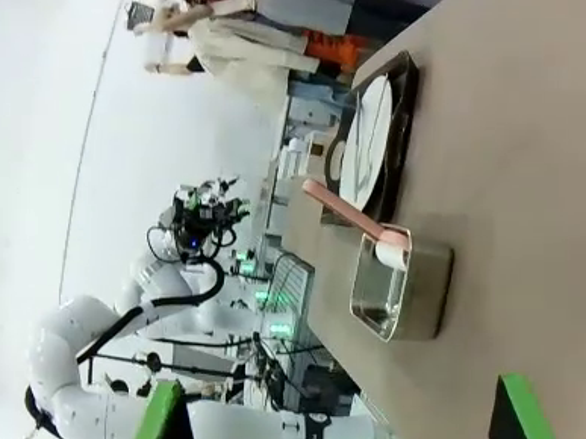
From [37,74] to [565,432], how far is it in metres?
4.687

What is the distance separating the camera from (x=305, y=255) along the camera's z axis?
2.404 meters

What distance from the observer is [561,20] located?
44.0cm

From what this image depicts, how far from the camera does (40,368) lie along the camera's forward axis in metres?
0.963

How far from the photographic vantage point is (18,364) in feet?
13.593

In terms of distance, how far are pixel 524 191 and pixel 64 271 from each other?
14.148 feet

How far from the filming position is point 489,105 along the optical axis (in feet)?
1.838

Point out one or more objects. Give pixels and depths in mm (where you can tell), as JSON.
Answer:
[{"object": "pan", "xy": [403, 286]}, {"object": "tray", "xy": [398, 146], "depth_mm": 811}]

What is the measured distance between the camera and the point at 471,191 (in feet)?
1.858

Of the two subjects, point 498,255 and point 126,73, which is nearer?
point 498,255

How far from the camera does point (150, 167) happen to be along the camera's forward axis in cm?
434.0

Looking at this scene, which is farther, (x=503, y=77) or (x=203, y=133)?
(x=203, y=133)

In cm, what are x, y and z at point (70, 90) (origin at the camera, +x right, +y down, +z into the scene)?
(-185.2, -107.3, 422.4)

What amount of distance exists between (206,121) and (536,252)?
415.7 centimetres

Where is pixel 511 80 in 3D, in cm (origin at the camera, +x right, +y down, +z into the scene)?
(22.0, -14.5, 52.0)

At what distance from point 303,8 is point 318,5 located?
7.2 centimetres

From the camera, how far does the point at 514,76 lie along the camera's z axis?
513mm

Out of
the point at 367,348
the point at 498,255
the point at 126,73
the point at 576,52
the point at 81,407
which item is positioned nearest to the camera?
the point at 576,52
